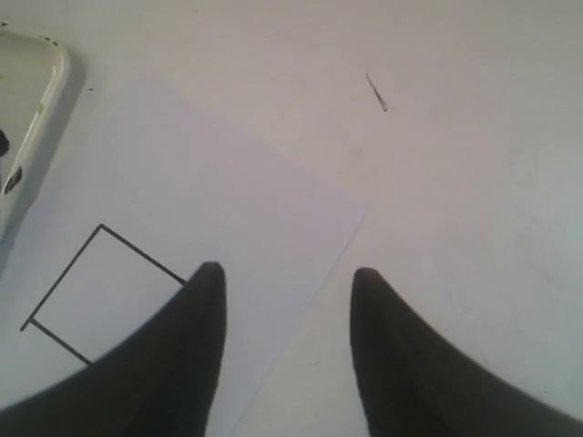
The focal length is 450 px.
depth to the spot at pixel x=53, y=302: 32.9 centimetres
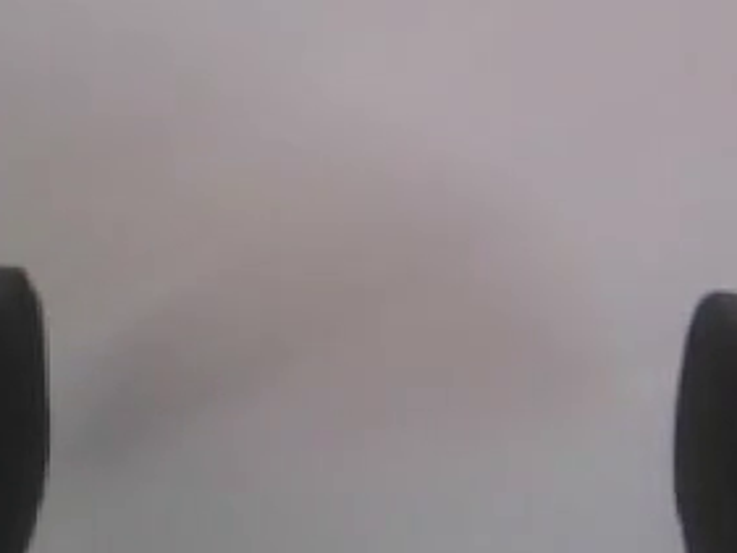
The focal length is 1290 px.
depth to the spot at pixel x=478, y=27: 14.5 centimetres
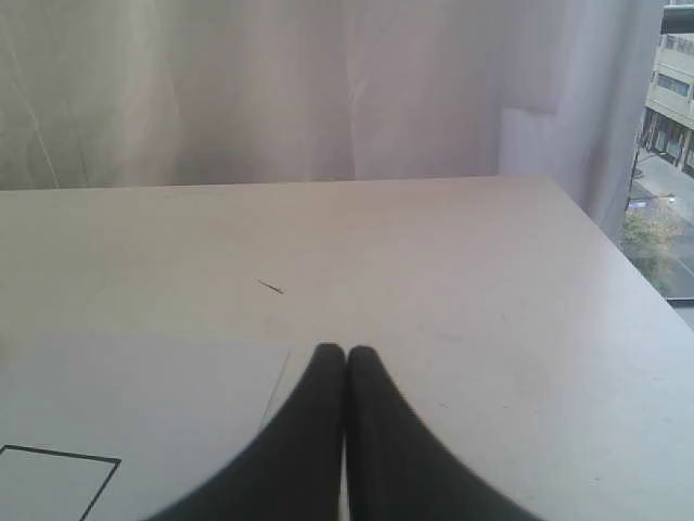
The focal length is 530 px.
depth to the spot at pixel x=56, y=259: 58.1 centimetres
